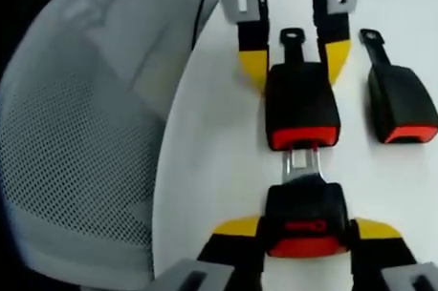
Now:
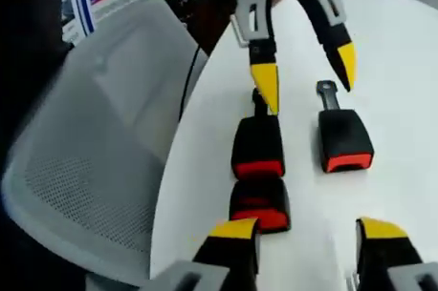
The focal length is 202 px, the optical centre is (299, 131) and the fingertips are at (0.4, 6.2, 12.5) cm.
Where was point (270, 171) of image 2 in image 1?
[317, 139]
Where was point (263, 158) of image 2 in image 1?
[308, 123]
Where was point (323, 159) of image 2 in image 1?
[382, 127]
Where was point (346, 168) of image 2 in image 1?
[406, 140]
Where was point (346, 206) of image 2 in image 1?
[403, 187]
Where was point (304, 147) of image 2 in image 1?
[355, 109]
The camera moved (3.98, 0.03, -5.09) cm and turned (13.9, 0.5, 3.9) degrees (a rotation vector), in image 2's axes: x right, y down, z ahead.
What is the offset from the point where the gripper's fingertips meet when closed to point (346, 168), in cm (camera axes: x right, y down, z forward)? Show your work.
In image 1: (406, 140)
Lens distortion: too large to triangulate
Estimated depth ≈ 19.4 cm
Right of the camera ≈ 4.7 cm
Down from the camera ≈ 3.7 cm
From the fingertips = (right, down, depth) − fingertips = (4.7, 3.7, 19.4) − (0.4, 6.2, 12.5) = (4.3, -2.5, 6.9) cm
Would the fingertips close on that exact spot? no
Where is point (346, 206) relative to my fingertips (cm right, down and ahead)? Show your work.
In image 1: (403, 187)
Lens distortion: too large to triangulate
Estimated depth ≈ 17.4 cm
Right of the camera ≈ 4.4 cm
Down from the camera ≈ 7.0 cm
From the fingertips = (right, down, depth) − fingertips = (4.4, 7.0, 17.4) − (0.4, 6.2, 12.5) = (4.0, 0.8, 4.9) cm
Would the fingertips close on that exact spot? no
